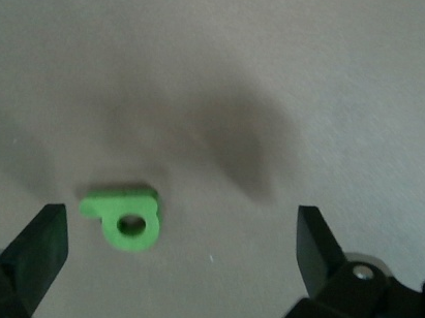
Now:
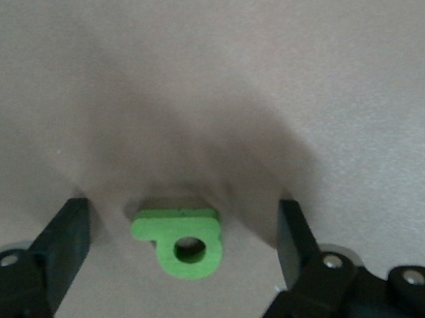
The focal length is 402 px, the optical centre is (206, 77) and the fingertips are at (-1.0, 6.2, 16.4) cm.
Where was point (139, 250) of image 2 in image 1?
[88, 226]
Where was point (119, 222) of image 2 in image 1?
[70, 202]
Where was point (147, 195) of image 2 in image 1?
[94, 178]
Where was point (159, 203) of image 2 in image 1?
[106, 185]
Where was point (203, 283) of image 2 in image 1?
[144, 255]
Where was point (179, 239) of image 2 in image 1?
[122, 216]
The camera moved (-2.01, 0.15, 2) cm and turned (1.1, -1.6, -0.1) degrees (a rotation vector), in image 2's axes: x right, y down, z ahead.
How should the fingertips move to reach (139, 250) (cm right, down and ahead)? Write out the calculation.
Same point in image 1: (88, 226)
Lens distortion: small
Corrected for the turn = (88, 226) rotated by (-1.1, 1.6, 0.1) degrees = (99, 233)
Disparity in x = 99 − 139 = -40 px
Pixels from centre = 99 − 206 = -107 px
Depth = (focal length × move right − pixels from centre × move ahead) ÷ disparity = (402 × (-2.01) − (-107) × 2) ÷ (-40) = (-808.02 − (-214)) ÷ (-40) = -594.02 ÷ (-40) = 14.9 cm
Right of the camera = (x − centre x) × depth ÷ focal length = (139 − 206) × 14.9 ÷ 402 = -2.5 cm
Down from the camera = (y − centre y) × depth ÷ focal length = (250 − 77) × 14.9 ÷ 402 = 6.4 cm
From the fingertips = (right, down, depth) − fingertips = (-2.5, 6.4, 14.9) − (-1.0, 6.2, 16.4) = (-1.5, 0.2, -1.5) cm
If I closed now, would that point be between the fingertips? yes
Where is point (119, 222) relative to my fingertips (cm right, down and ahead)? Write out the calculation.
Same point in image 1: (70, 202)
Lens distortion: small
Corrected for the turn = (70, 202) rotated by (-1.1, 1.6, 0.1) degrees = (81, 209)
Disparity in x = 81 − 119 = -38 px
Pixels from centre = 81 − 206 = -125 px
Depth = (focal length × move right − pixels from centre × move ahead) ÷ disparity = (402 × (-2.01) − (-125) × 2) ÷ (-38) = (-808.02 − (-250)) ÷ (-38) = -558.02 ÷ (-38) = 14.7 cm
Right of the camera = (x − centre x) × depth ÷ focal length = (119 − 206) × 14.7 ÷ 402 = -3.2 cm
Down from the camera = (y − centre y) × depth ÷ focal length = (222 − 77) × 14.7 ÷ 402 = 5.3 cm
From the fingertips = (right, down, depth) − fingertips = (-3.2, 5.3, 14.7) − (-1.0, 6.2, 16.4) = (-2.2, -0.9, -1.7) cm
If I closed now, would that point be between the fingertips? maybe
